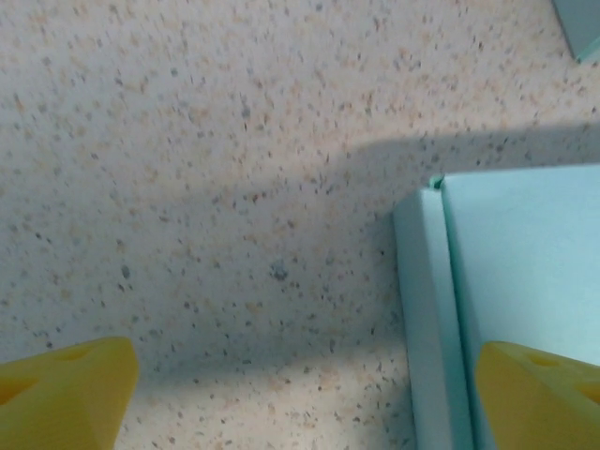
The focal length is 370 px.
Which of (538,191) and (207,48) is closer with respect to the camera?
(538,191)

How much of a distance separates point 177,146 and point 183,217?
0.105 ft

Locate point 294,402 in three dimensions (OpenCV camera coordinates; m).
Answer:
(-0.002, 0.070, 0.142)

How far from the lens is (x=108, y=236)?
154 mm

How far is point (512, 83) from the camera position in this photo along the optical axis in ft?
0.538

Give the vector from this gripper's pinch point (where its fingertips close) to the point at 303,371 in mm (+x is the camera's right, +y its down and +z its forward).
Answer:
(0, 24, 51)

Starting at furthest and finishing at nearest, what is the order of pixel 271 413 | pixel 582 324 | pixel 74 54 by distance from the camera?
1. pixel 74 54
2. pixel 271 413
3. pixel 582 324

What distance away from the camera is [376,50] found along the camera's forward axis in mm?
167

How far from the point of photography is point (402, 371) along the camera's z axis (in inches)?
5.67

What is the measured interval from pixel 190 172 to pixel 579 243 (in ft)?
0.472

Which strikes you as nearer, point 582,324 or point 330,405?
point 582,324

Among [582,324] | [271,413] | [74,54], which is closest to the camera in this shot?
[582,324]

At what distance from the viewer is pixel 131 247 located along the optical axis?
0.153 metres

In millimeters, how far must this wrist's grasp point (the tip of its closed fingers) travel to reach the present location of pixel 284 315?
56

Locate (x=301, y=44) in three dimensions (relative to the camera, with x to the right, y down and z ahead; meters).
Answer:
(0.001, -0.083, 0.168)

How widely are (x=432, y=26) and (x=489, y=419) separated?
0.162m

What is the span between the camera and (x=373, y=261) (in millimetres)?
151

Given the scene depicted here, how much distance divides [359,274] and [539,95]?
0.116 m

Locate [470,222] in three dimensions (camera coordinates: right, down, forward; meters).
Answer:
(0.052, -0.001, 0.112)

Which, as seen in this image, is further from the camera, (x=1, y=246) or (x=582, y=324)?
(x=1, y=246)

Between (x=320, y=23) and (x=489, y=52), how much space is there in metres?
0.079

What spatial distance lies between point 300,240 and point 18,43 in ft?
0.527

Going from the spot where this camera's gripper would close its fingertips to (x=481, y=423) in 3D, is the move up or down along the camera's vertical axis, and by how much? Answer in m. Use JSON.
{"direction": "down", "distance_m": 0.020}

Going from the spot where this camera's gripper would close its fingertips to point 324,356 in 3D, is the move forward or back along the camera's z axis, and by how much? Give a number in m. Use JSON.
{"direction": "forward", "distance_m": 0.052}

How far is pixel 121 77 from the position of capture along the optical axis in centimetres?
16.6

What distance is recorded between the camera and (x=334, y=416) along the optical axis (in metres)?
0.141

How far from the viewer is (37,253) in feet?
0.501
